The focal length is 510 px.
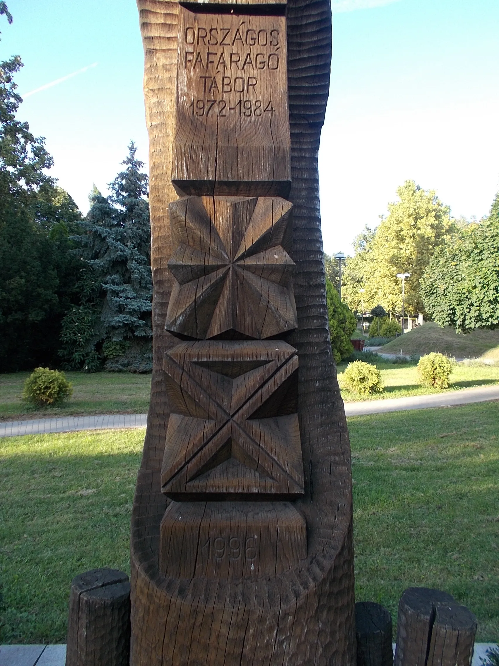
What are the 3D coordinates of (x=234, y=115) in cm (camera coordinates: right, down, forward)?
(-5, -68, 160)

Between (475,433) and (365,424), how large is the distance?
1.66 m

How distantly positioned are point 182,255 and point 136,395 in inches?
426

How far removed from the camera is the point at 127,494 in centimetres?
512

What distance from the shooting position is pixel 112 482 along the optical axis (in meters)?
5.52

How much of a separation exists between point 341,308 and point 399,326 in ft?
48.4

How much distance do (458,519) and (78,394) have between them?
386 inches

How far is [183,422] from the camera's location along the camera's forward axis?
1.52 meters

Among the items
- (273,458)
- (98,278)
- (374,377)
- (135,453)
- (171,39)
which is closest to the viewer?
(273,458)

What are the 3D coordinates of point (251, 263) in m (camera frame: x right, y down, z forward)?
(0.01, -0.20, 1.49)

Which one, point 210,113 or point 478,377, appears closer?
point 210,113

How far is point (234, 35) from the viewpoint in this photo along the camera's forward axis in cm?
160

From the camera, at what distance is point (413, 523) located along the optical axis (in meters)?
4.28

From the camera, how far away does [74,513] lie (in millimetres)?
4645

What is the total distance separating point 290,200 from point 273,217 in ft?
1.12

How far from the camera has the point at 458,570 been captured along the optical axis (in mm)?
3469

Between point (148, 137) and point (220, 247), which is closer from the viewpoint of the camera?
point (220, 247)

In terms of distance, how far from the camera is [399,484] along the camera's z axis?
207 inches

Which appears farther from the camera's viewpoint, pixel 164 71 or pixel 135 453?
pixel 135 453

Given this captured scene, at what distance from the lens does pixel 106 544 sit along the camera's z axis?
3.94m

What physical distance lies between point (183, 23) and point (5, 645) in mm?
3035

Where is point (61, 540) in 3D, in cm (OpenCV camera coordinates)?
(-148, 163, 405)

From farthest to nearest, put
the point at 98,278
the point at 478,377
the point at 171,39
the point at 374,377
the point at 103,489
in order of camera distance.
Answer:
the point at 98,278, the point at 478,377, the point at 374,377, the point at 103,489, the point at 171,39
